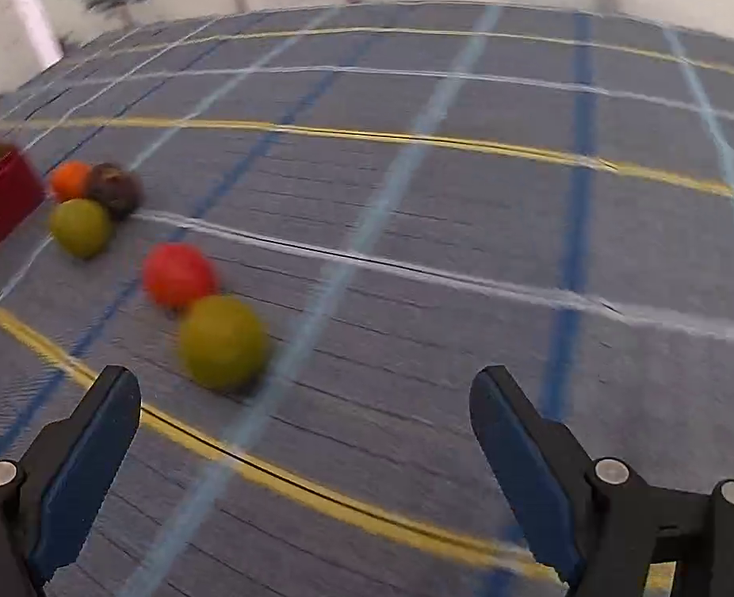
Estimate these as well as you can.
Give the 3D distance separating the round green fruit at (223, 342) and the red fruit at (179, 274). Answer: 5.5 cm.
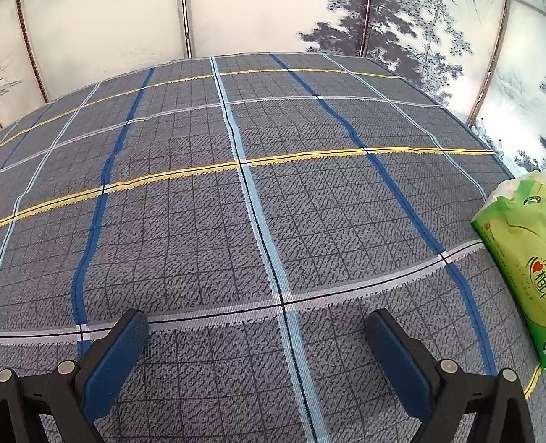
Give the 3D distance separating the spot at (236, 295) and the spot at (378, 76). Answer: 41.7 cm.
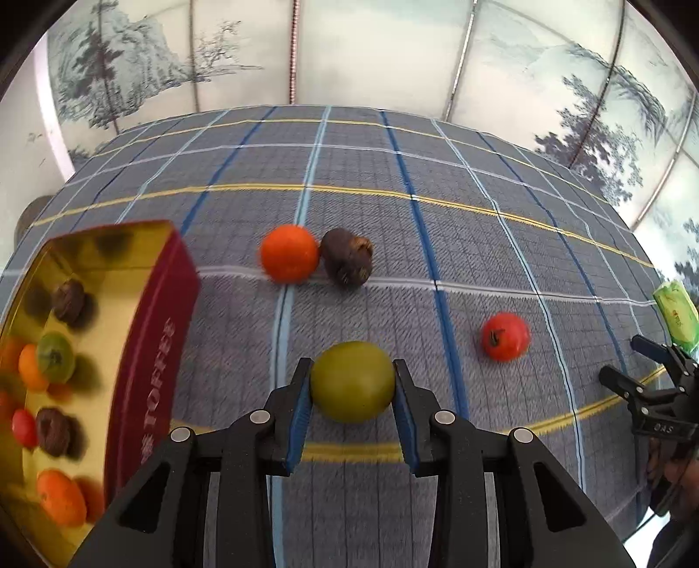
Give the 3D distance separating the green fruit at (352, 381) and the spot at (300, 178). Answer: 22.1 cm.
